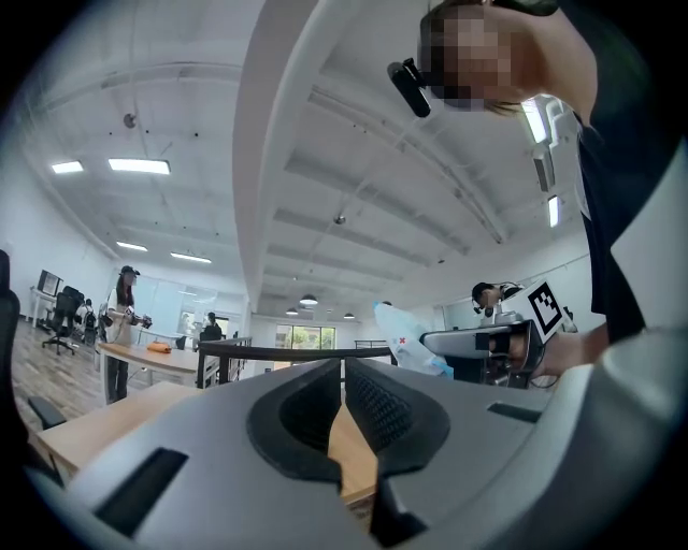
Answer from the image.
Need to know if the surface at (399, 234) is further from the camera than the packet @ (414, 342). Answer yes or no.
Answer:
Yes.
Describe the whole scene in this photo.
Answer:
This is a wide fisheye view of a bright, white room with a high ceiling, long ceiling lights and wooden-topped tables. A person with a device on their head leans in at the upper right, near another gripper with a black-and-white square marker and a pale blue plastic item. Other people stand or sit further back, and dark gripper jaws fill the lower middle.
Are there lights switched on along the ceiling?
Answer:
Yes, several are on.
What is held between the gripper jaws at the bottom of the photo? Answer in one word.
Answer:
Nothing
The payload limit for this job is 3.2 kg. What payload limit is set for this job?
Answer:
3.2 kg
